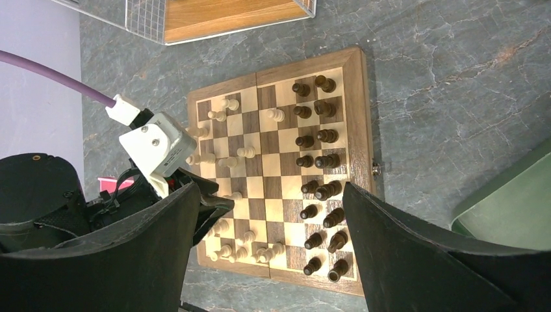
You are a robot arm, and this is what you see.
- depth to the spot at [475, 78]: 28.2 cm
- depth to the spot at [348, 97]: 32.5 cm
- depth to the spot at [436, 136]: 30.1 cm
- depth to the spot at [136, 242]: 8.1 cm
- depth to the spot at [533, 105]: 26.0 cm
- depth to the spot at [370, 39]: 33.5 cm
